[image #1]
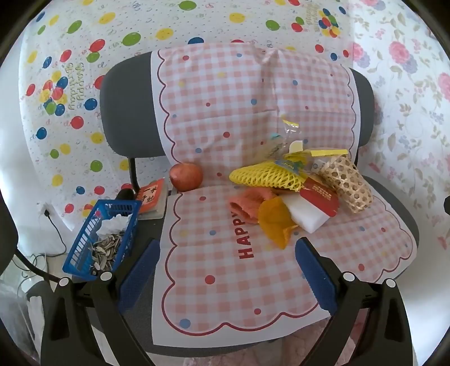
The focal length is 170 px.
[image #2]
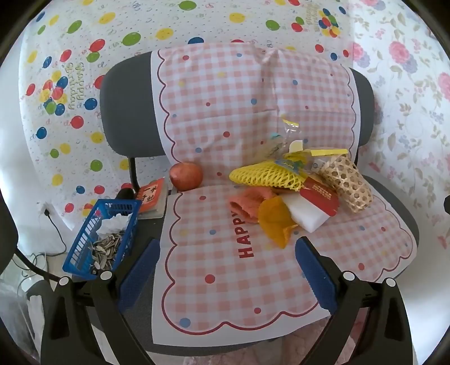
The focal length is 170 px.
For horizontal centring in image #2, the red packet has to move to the left.
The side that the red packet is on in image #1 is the right.
